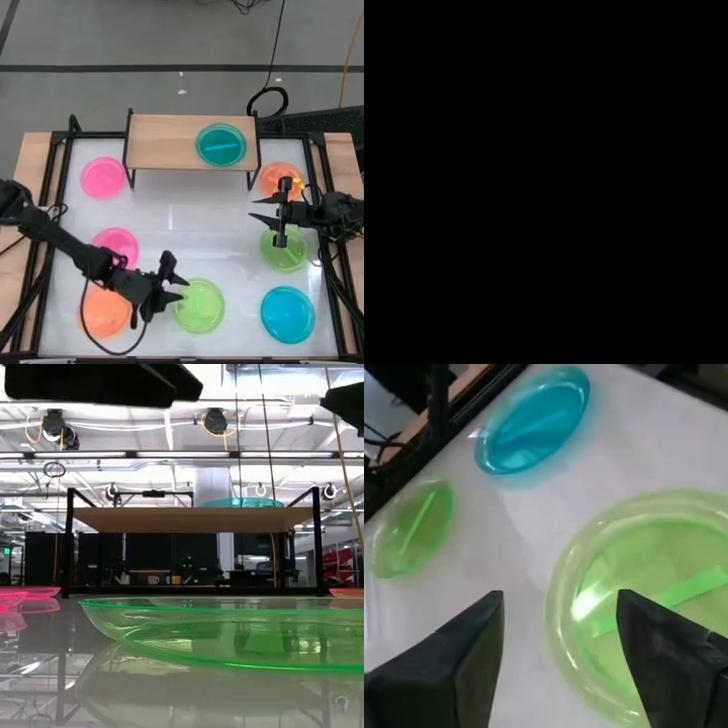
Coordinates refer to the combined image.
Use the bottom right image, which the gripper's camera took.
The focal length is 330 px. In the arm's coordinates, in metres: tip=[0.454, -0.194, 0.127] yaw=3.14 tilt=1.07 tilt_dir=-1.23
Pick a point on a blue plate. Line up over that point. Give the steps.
Blue plate: at (534, 419)
Where the gripper would land: (664, 685)
Gap right in the image ≈ -0.074 m
Gap up in the image ≈ 0.298 m
Image right, in the arm's axes = (cos(yaw), sin(yaw)) = (cos(3.14), sin(3.14)) = (-1.000, 0.002)
Image up, in the arm's axes = (-sin(yaw), cos(yaw)) = (-0.002, -1.000)
Move = gap right × image right + gap up × image up = -0.074 × (-1.000, 0.002) + 0.298 × (-0.002, -1.000) = (0.073, -0.298) m
Target = tip + move = (0.454, -0.194) + (0.073, -0.298) = (0.527, -0.492) m
Length of the move = √(0.073² + (-0.298)²) = 0.307 m
Lined up already (within 0.02 m)? 0.307 ≥ 0.02, so no
